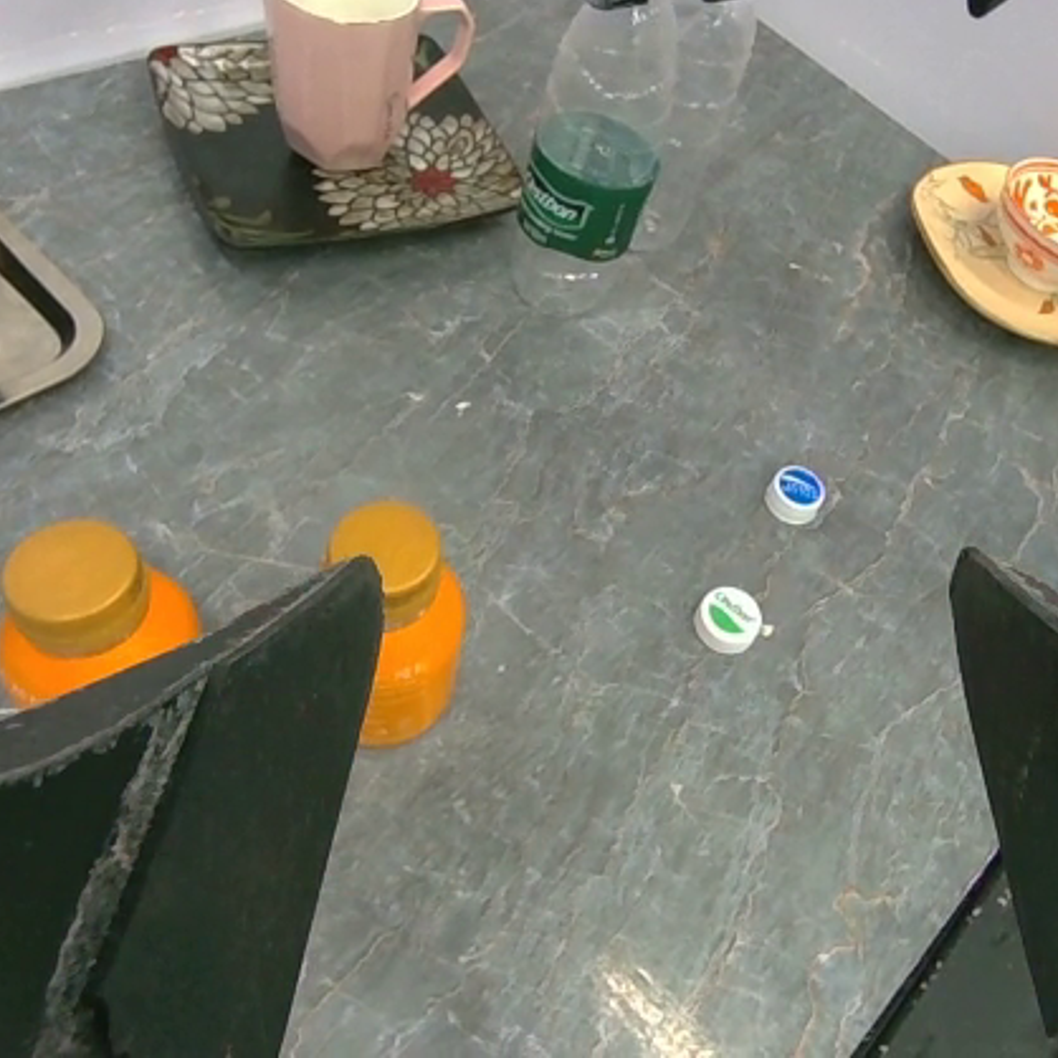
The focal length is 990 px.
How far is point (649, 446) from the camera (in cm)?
56.1
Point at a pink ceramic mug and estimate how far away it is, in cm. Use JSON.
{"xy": [345, 8], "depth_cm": 57.4}
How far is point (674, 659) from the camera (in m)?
0.48
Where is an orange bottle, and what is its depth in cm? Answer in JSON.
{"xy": [423, 603], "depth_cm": 36.0}
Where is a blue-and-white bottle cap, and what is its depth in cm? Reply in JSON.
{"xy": [796, 494], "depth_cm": 54.9}
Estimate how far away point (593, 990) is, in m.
0.39
